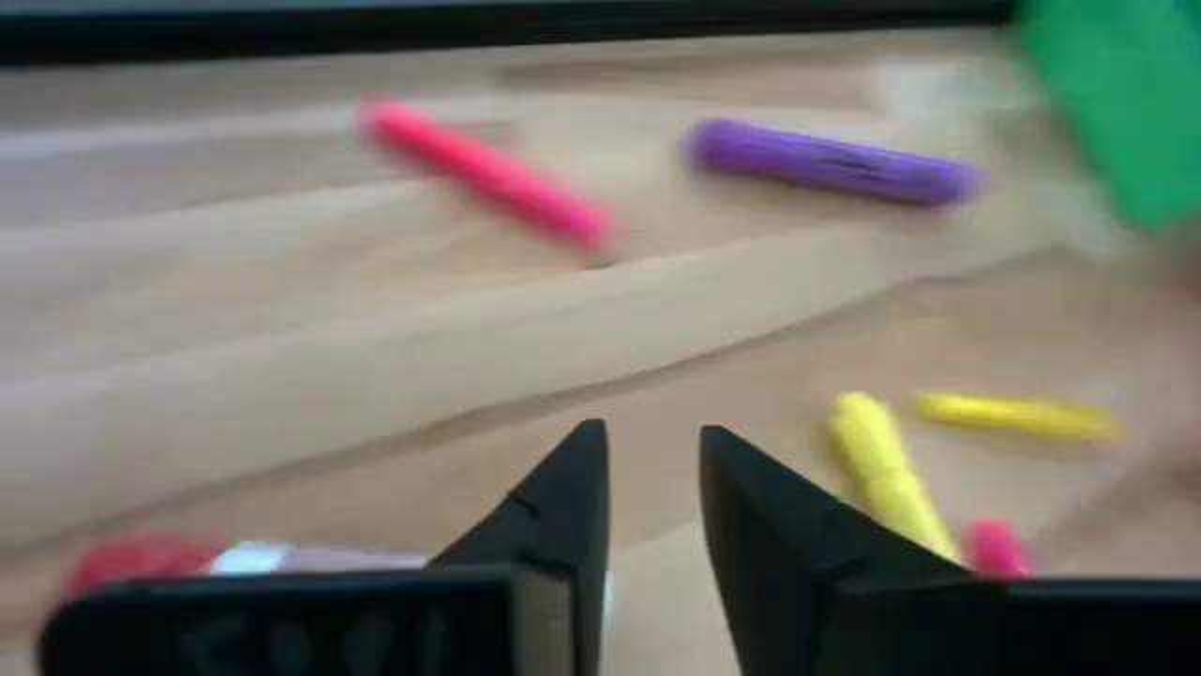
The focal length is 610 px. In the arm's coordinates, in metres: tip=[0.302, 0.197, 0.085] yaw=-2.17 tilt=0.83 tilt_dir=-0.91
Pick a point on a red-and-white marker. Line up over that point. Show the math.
Red-and-white marker: pixel (169, 560)
Where the gripper would land: (559, 514)
Error right in the image ≈ -0.094 m
Error up in the image ≈ -0.016 m
Image right, in the arm's axes = (cos(yaw), sin(yaw)) = (cos(-2.17), sin(-2.17)) = (-0.564, -0.826)
Image up, in the arm's axes = (-sin(yaw), cos(yaw)) = (0.826, -0.564)
Move = error right × image right + error up × image up = -0.094 × (-0.564, -0.826) + (-0.016) × (0.826, -0.564) = (0.040, 0.087) m
Target = tip + move = (0.302, 0.197) + (0.040, 0.087) = (0.342, 0.284) m
Distance to move = √(0.040² + 0.087²) = 0.096 m
Lined up before the move (within 0.02 m)? 0.096 ≥ 0.02, so no
